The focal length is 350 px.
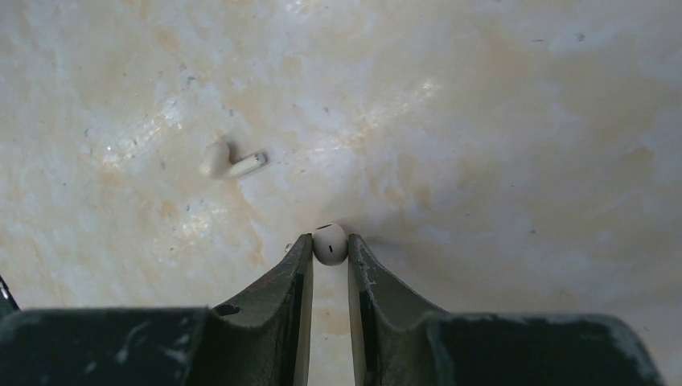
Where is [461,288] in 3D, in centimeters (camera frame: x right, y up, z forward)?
(4.9, -3.8, 14.2)

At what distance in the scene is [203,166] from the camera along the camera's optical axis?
0.161 meters

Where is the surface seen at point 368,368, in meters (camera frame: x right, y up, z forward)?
(0.006, -0.036, 0.071)

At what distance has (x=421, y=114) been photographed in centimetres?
13.2

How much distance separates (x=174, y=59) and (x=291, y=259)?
124mm

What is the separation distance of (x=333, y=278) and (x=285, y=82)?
0.300ft

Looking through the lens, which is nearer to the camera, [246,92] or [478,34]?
[478,34]

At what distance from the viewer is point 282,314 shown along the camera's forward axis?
0.228 ft

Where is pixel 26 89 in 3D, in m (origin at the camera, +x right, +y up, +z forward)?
(-0.199, 0.067, 0.218)

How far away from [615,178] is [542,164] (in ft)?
0.073

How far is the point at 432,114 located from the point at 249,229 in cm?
10.4

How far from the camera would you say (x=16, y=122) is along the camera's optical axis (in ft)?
0.753

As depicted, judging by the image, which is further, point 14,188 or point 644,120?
point 14,188

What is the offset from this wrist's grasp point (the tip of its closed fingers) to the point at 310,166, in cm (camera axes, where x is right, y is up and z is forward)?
(-1.0, 3.4, 0.6)

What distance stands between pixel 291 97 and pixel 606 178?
0.122 meters

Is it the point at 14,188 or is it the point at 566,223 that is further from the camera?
the point at 14,188

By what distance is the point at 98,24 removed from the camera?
7.22 inches

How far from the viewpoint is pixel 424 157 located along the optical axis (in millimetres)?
136

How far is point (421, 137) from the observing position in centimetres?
13.4

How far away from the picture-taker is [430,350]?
0.037 metres

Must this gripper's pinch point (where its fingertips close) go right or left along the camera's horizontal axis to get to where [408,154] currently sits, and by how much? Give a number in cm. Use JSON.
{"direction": "right", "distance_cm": 3.0}

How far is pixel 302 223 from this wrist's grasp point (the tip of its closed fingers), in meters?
0.022

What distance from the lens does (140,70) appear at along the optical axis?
18.0cm

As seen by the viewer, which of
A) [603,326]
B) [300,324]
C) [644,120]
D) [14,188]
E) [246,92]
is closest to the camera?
[603,326]

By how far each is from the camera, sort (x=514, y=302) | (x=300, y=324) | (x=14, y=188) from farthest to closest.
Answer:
(x=14, y=188) → (x=514, y=302) → (x=300, y=324)

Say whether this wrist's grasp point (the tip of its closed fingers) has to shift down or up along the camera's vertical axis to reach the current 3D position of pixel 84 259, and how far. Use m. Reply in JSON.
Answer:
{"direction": "down", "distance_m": 0.023}

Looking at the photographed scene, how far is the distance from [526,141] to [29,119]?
289 mm
